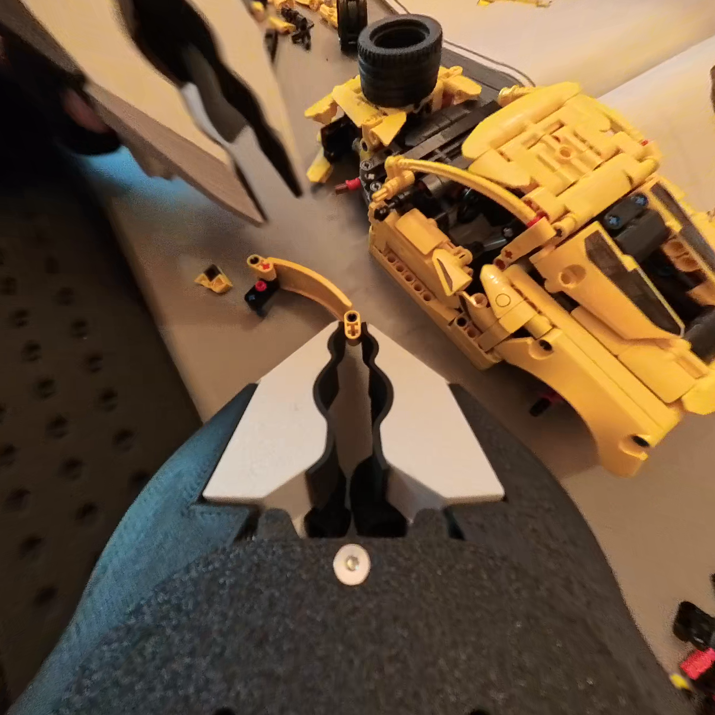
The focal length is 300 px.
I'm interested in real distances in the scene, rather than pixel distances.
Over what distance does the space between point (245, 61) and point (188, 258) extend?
0.108 meters

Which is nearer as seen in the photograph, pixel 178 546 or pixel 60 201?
pixel 178 546

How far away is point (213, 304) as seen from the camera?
0.587 feet

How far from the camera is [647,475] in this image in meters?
0.151

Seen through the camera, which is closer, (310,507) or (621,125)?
(310,507)

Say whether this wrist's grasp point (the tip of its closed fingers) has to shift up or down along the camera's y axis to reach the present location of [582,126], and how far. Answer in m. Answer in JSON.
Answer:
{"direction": "up", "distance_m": 0.084}

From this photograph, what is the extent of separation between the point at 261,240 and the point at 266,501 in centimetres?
17.1

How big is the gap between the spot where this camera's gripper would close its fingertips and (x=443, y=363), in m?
0.055

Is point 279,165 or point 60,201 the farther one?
point 60,201

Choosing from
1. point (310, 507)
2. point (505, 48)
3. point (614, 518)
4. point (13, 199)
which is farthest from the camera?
point (505, 48)

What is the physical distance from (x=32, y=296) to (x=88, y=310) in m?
0.031

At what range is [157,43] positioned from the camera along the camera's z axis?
0.423ft

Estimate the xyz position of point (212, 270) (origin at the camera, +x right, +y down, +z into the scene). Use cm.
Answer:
(-8.7, -5.2, 18.0)

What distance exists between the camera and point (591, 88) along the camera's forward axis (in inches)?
8.06

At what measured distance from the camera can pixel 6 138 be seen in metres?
0.188

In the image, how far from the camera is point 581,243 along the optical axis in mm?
115

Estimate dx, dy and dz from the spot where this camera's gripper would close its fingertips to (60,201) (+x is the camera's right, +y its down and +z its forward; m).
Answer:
(-0.176, -0.078, 0.026)

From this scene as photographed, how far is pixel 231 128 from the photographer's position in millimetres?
152

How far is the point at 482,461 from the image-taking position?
2.79 inches

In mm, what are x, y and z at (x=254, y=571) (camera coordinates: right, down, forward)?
(-17, 35, 49)

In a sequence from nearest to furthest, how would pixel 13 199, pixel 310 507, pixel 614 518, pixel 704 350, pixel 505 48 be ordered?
pixel 310 507 < pixel 704 350 < pixel 614 518 < pixel 13 199 < pixel 505 48

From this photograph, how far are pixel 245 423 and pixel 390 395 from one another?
0.138 feet

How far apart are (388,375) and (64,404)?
15.6cm

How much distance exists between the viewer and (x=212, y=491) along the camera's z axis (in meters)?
0.065

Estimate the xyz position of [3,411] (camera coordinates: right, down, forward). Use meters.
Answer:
(-0.166, 0.025, 0.141)

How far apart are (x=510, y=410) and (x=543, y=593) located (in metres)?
0.127

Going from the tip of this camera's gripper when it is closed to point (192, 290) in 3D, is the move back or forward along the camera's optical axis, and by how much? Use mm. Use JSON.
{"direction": "forward", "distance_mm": 29}
